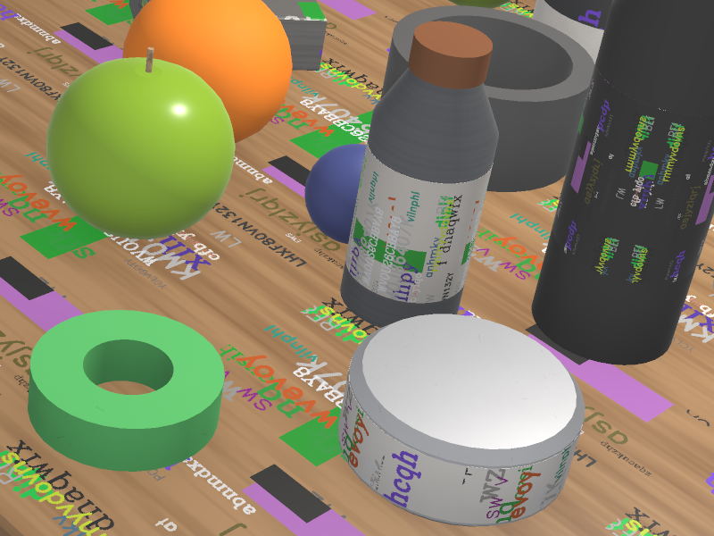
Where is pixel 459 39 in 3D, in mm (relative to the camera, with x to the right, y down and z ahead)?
(38, -85, 612)

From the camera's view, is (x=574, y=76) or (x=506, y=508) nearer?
(x=506, y=508)

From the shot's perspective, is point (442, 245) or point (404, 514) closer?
point (404, 514)

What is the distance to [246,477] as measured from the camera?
56.8 centimetres

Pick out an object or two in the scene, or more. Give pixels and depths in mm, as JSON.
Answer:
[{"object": "can", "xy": [460, 420], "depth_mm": 557}]

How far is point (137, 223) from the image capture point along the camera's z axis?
0.65 m

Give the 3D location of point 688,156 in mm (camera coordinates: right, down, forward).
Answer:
(123, -41, 608)

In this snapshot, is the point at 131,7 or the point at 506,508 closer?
the point at 506,508

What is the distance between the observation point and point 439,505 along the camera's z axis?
1.822ft

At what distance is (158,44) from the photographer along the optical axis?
712mm

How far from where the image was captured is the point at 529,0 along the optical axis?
37.59 inches

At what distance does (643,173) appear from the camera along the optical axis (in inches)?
24.13

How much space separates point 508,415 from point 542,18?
351mm

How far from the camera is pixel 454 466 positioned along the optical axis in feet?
1.79

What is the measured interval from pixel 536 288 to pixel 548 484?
133 millimetres

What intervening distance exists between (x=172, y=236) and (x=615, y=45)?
0.20 meters

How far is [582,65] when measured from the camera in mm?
778

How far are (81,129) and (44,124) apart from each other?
0.371ft
